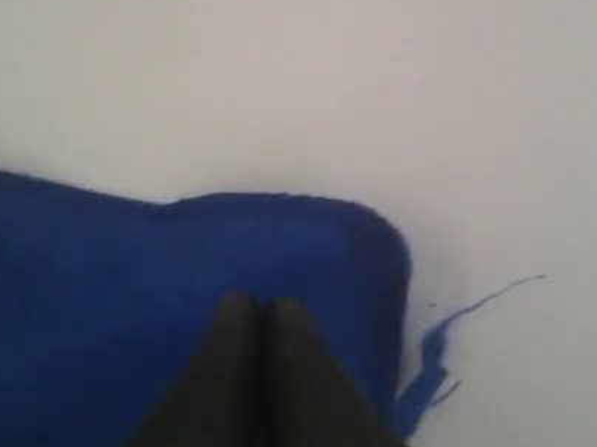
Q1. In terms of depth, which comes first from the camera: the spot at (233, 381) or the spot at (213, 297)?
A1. When the spot at (233, 381) and the spot at (213, 297) are compared by distance to the camera, the closer is the spot at (233, 381).

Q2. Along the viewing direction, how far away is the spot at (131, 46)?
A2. The spot at (131, 46) appears at a camera distance of 202 mm.

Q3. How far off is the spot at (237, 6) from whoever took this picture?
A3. From where the picture was taken, the spot at (237, 6) is about 205 mm away.

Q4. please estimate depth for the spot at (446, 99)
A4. The image puts the spot at (446, 99) at a depth of 195 mm.

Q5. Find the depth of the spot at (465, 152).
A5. Looking through the camera, the spot at (465, 152) is about 191 mm away.

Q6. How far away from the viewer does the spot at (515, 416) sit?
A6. The distance from the camera to the spot at (515, 416) comes out to 173 mm.

